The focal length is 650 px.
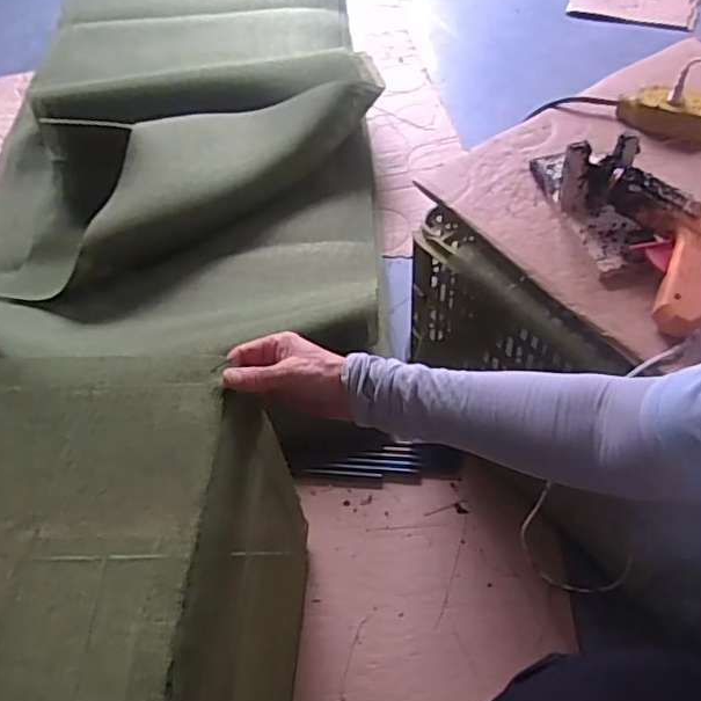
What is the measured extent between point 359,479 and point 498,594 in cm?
25.5

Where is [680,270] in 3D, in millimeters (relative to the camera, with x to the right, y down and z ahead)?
(329, -77, 619)

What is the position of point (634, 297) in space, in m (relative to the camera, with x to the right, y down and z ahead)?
(0.303, -0.054, 0.664)

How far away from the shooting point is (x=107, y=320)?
109.8cm

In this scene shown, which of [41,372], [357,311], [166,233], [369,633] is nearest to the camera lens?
[41,372]

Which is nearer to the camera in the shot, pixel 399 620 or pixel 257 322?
pixel 399 620

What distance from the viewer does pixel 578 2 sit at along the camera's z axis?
1688mm

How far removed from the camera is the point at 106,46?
1.616 meters

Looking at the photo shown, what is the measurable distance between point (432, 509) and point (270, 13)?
131.6cm

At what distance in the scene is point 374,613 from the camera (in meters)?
0.814

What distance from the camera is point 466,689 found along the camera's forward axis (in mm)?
749

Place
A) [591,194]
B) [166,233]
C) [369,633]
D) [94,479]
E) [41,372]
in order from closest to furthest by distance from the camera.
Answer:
[94,479] → [41,372] → [591,194] → [369,633] → [166,233]

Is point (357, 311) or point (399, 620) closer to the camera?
point (399, 620)

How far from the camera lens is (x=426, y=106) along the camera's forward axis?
4.855 ft

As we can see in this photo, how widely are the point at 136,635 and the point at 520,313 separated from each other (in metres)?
0.482

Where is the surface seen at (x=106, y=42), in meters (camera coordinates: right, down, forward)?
(-0.552, -0.702, 1.624)

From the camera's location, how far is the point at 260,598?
818mm

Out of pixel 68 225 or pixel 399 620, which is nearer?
pixel 399 620

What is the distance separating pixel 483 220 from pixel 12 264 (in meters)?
0.885

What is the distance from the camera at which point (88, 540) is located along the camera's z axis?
0.484m

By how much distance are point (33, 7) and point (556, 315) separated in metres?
1.850

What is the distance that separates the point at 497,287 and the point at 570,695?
0.454 m

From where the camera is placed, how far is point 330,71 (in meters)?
1.416
